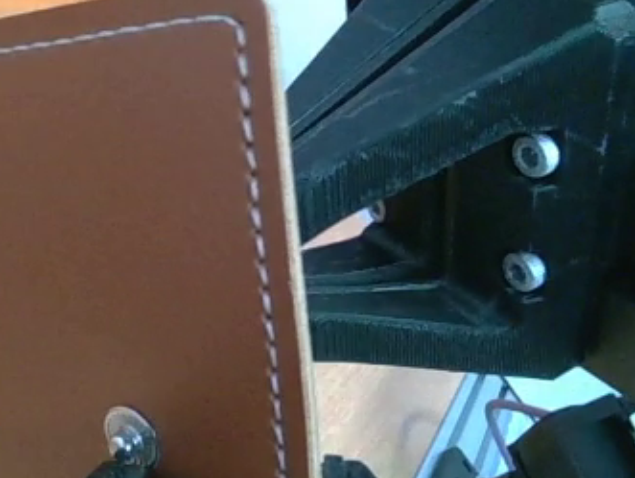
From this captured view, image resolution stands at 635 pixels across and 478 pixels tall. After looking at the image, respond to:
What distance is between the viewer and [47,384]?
0.323ft

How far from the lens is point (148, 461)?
0.090 m

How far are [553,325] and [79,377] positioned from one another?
0.078 m

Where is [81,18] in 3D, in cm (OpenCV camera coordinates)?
(-2.5, -2.3, 7.7)

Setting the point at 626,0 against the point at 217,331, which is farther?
the point at 626,0

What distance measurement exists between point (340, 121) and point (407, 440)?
481 mm

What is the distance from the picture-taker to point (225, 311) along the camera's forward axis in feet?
0.266

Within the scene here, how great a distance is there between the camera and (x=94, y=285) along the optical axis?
89mm

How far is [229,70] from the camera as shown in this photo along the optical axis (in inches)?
2.83

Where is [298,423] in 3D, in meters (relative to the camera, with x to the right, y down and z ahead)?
(-0.002, 0.020, 0.081)

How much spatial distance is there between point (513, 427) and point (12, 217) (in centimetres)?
70.6

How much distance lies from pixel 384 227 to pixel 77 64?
8.2 cm

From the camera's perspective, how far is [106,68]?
7.8cm

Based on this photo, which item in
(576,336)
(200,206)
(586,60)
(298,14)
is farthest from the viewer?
(298,14)

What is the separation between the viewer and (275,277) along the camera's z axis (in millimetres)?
77

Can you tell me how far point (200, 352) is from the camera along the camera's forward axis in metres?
0.084

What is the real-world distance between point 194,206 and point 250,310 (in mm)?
12

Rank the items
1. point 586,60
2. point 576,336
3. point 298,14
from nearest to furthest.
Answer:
point 586,60, point 576,336, point 298,14

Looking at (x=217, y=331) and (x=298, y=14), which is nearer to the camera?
(x=217, y=331)

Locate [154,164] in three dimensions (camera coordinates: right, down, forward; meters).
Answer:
(-0.017, -0.008, 0.079)

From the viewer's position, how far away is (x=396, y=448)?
541 millimetres
